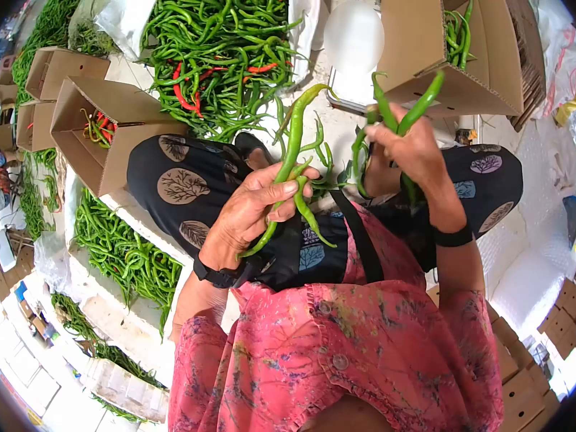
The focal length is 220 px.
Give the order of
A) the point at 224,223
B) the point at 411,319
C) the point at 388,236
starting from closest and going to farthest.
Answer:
the point at 411,319
the point at 224,223
the point at 388,236

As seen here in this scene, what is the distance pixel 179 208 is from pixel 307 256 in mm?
200

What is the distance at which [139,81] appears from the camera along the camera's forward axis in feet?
1.947

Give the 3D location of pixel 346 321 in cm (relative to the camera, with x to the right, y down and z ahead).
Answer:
(6.1, 11.3, 21.1)

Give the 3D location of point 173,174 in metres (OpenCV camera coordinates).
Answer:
(-0.144, -0.050, 0.250)

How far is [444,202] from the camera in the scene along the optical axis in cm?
21.1

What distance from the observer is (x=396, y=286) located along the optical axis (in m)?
0.251

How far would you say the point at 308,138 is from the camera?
614mm

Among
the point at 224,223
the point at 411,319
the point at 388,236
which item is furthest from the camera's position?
the point at 388,236

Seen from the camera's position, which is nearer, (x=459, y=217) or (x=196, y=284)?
(x=459, y=217)

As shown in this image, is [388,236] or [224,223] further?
[388,236]

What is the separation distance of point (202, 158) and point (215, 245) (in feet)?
0.406

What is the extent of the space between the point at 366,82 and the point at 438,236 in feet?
1.328

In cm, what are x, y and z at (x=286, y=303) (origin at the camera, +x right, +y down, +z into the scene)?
(-0.2, 10.3, 24.7)

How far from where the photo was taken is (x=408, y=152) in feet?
0.720

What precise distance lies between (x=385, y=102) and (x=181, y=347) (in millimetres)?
403

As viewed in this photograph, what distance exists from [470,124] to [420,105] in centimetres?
65.8

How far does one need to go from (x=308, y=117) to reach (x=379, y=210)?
0.365 m

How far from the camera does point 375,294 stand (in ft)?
0.781

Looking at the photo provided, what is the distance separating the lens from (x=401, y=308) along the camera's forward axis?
0.215 metres

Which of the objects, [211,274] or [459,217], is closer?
[459,217]

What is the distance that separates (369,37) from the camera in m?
0.403

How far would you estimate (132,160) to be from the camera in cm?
24.5
